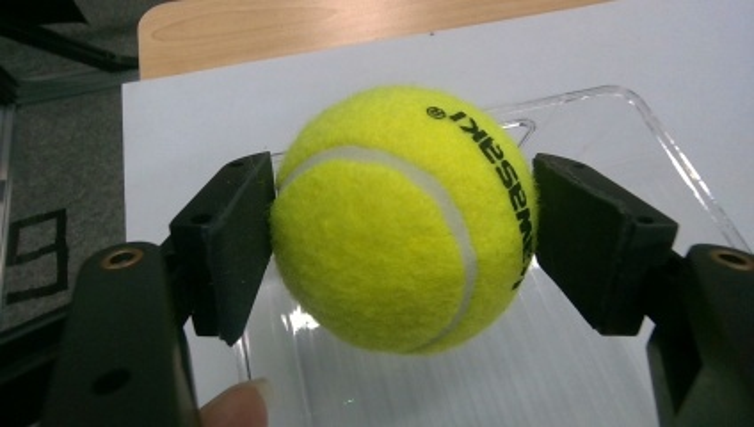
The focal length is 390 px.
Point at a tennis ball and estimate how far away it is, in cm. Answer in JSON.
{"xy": [404, 212], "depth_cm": 8.2}
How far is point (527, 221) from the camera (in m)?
0.092
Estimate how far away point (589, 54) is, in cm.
25.1
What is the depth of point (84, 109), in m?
1.052
